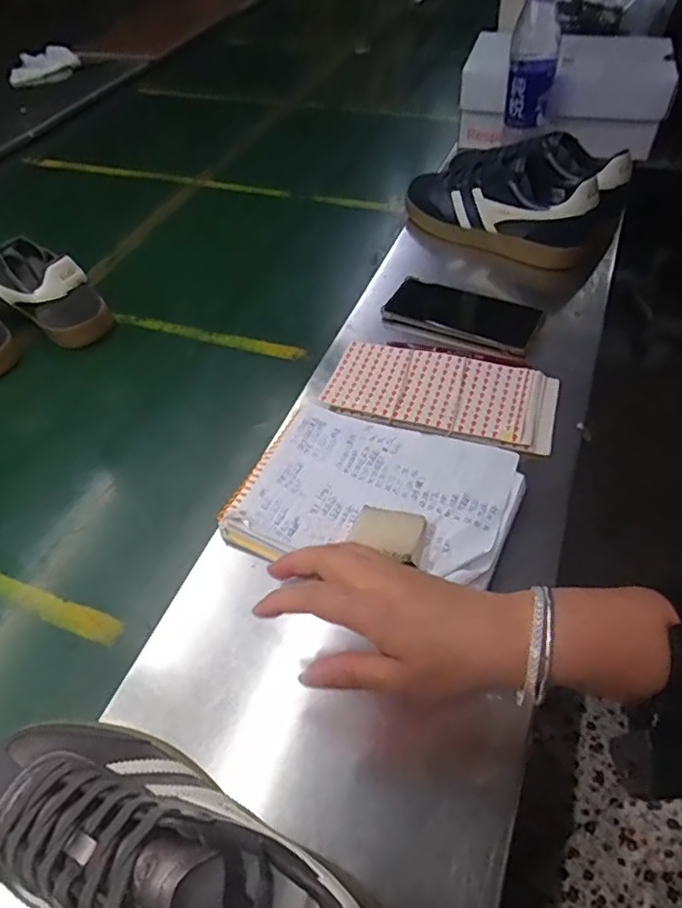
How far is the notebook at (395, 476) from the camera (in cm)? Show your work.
Edge pixels: (255, 470), (509, 530)
Real size across the view ≈ 21.6 cm
Size in the image = √((509 − 255)² + (530 − 470)²) = 261 px
Focal length ≈ 590 px
Depth = focal length × real size ÷ size in the image = 590 × 21.6 ÷ 261 = 48.8 cm
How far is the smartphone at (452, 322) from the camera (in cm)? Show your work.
Edge pixels: (387, 300), (534, 335)
Real size across the view ≈ 16.3 cm
Size in the image = √((534 − 387)² + (335 − 300)²) = 151 px
Depth = focal length × real size ÷ size in the image = 590 × 16.3 ÷ 151 = 63.7 cm
